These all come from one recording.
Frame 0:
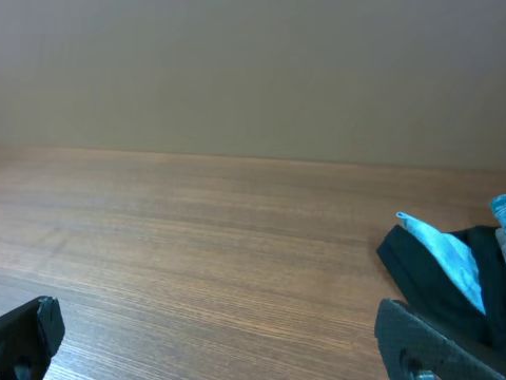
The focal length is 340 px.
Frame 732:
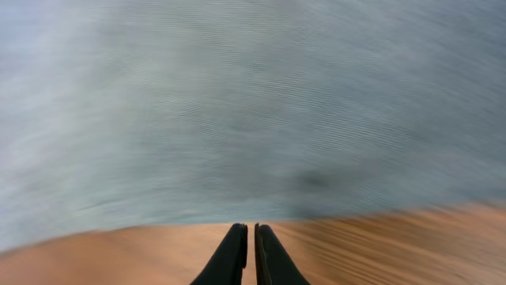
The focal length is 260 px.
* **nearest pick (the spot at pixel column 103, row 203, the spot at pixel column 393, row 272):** spot at pixel column 393, row 272
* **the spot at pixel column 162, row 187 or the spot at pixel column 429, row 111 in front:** spot at pixel column 429, row 111
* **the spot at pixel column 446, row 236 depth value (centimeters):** 8.7
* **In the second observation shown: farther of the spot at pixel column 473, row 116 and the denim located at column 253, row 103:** denim located at column 253, row 103
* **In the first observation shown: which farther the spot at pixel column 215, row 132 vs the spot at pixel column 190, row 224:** spot at pixel column 215, row 132
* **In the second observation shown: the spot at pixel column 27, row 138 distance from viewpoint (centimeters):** 19.9
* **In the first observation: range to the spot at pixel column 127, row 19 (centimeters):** 57.9
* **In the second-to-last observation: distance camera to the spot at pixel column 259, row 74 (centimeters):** 57.6
